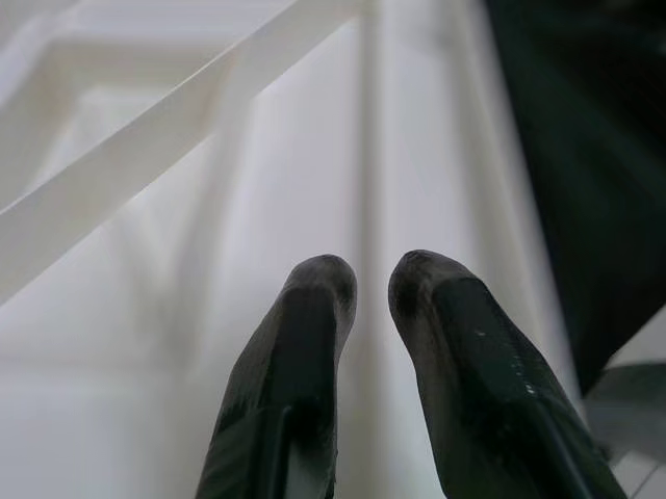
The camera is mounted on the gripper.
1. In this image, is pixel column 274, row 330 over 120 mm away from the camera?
no
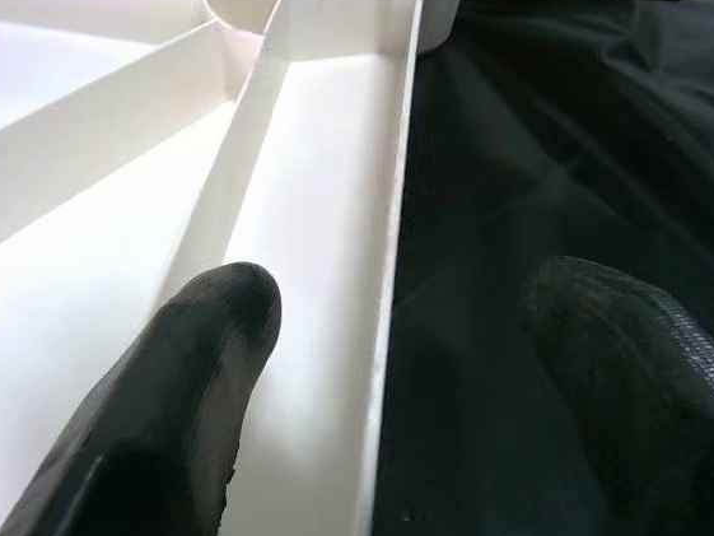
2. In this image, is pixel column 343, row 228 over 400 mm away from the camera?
no
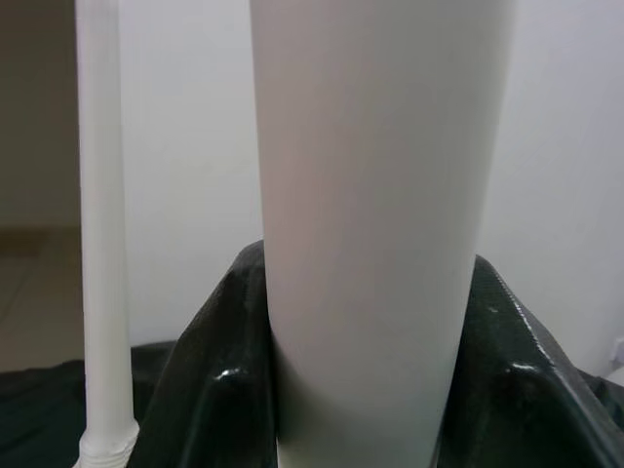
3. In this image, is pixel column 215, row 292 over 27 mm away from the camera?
yes
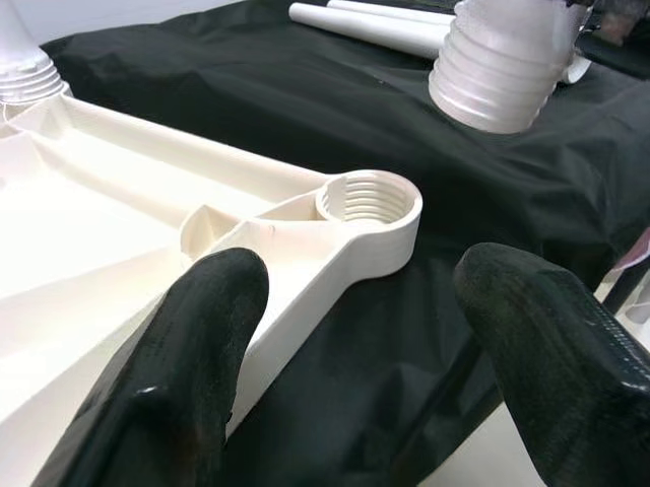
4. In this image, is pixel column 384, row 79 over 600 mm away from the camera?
no
